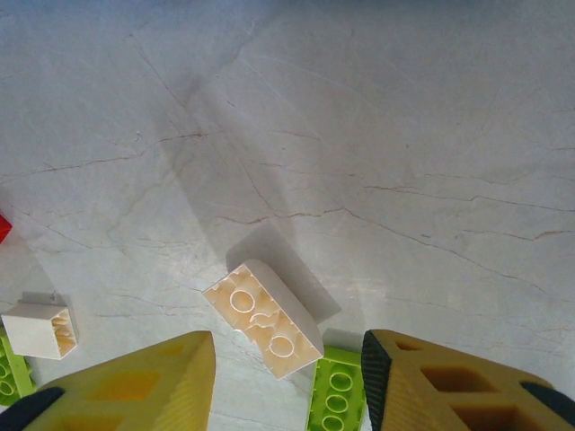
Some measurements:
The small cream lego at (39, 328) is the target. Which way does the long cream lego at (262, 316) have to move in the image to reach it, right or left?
left
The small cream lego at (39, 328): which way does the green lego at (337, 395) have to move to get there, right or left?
left
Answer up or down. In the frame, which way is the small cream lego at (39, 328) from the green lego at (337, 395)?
up
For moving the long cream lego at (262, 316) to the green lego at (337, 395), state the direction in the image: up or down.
down
